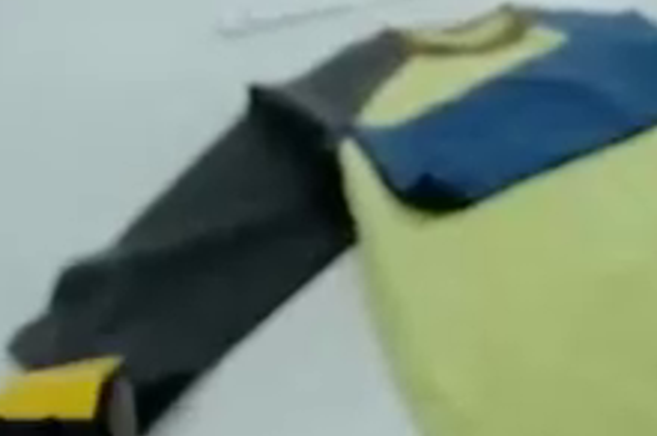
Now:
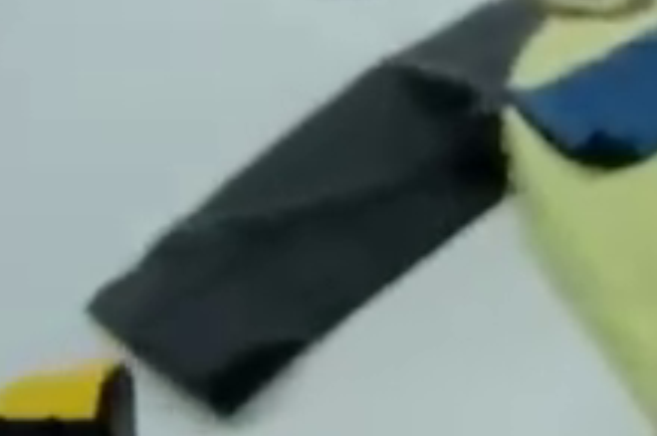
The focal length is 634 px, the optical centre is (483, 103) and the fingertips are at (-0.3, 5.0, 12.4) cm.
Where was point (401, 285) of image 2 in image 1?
[275, 320]
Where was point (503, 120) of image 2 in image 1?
[343, 165]
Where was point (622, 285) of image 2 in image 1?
[437, 335]
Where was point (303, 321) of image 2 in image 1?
[189, 355]
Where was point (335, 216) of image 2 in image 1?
[216, 252]
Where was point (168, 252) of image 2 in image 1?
[66, 295]
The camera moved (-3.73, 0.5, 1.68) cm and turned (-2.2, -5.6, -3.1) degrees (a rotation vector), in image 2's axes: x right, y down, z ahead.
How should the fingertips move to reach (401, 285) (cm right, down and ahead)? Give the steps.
Same point in image 1: (275, 320)
Lens distortion: too large to triangulate
Depth ≈ 27.4 cm
Right of the camera ≈ -3.7 cm
Down from the camera ≈ 8.1 cm
Offset = (right, down, depth) − fingertips = (-3.7, 8.1, 27.4) − (-0.3, 5.0, 12.4) = (-3.4, 3.1, 15.0) cm
Would closing now pinch that exact spot? no
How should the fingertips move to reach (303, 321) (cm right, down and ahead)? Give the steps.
Same point in image 1: (189, 355)
Lens distortion: too large to triangulate
Depth ≈ 25.0 cm
Right of the camera ≈ -7.7 cm
Down from the camera ≈ 9.2 cm
Offset = (right, down, depth) − fingertips = (-7.7, 9.2, 25.0) − (-0.3, 5.0, 12.4) = (-7.4, 4.2, 12.6) cm
Would closing now pinch that exact spot? no
